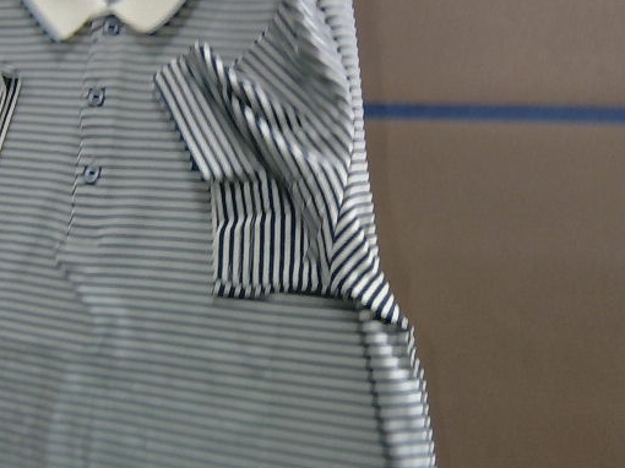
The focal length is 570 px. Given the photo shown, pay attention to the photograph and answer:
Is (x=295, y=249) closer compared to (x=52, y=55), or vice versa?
(x=295, y=249)

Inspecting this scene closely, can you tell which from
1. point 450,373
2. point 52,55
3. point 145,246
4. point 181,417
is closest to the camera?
point 450,373

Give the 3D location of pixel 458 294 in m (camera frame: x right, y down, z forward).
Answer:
(0.082, 0.034, 0.316)

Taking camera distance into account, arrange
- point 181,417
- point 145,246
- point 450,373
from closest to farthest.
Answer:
point 450,373 < point 181,417 < point 145,246

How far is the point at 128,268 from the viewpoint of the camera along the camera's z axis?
0.357 meters

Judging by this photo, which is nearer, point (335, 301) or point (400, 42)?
point (335, 301)

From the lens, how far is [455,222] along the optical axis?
323 mm

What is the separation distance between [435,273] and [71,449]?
24.1cm

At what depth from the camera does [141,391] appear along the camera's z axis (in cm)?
34.1

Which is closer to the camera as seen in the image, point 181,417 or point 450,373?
point 450,373

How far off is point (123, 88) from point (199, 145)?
78mm

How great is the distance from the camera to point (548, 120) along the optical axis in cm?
32.4

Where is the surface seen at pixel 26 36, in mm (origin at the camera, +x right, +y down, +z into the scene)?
(-207, -143, 411)

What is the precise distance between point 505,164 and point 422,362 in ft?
0.399

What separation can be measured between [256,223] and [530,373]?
0.569ft

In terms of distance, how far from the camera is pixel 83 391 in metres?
0.346

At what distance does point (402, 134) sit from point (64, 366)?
25.2 centimetres

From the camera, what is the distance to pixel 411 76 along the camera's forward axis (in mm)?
343

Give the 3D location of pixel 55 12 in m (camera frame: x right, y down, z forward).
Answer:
(-0.181, -0.156, 0.401)

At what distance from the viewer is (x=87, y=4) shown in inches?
15.64

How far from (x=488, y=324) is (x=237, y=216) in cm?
15.8

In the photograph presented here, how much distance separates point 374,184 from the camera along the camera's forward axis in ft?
1.100

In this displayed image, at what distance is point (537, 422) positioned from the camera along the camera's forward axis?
11.72 inches
